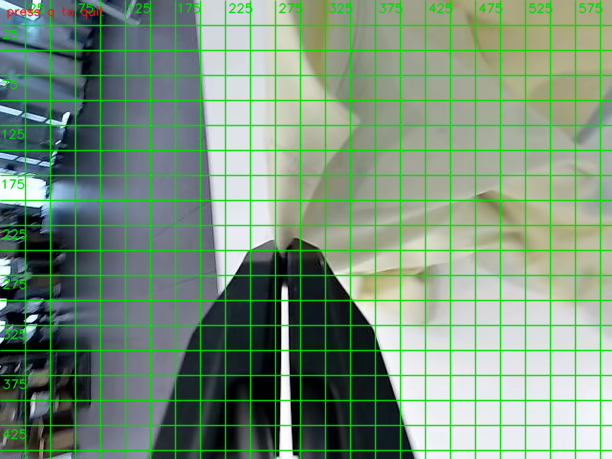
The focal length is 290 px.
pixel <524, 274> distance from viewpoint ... 18.6 cm.
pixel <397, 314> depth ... 24.8 cm.
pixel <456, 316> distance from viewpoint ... 22.0 cm.
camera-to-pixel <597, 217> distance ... 15.6 cm.
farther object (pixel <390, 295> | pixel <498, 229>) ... Pixel <390, 295>.
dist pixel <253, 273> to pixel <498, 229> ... 16.1 cm.
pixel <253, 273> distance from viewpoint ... 7.3 cm.
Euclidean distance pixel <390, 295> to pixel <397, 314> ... 1.9 cm.
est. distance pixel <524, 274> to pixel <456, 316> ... 5.5 cm.
